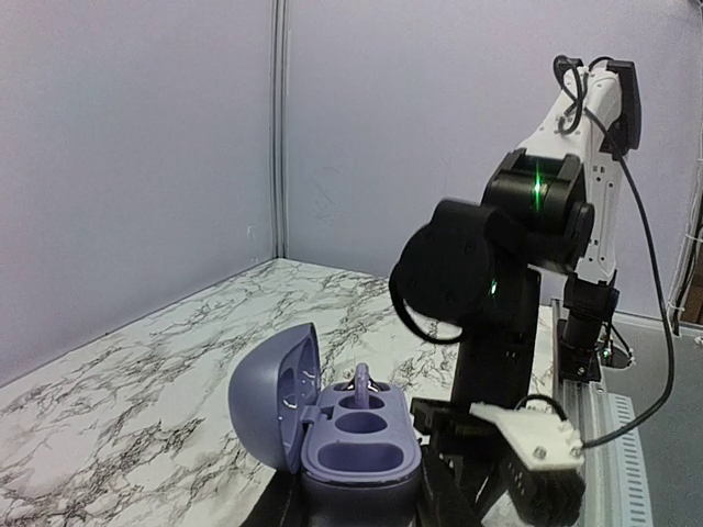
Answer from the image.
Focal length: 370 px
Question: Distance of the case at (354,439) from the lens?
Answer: approx. 7.9 cm

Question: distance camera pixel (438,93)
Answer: approx. 73.4 cm

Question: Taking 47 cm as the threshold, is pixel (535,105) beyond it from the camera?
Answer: yes

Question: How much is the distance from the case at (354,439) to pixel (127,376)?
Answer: approx. 52.1 cm

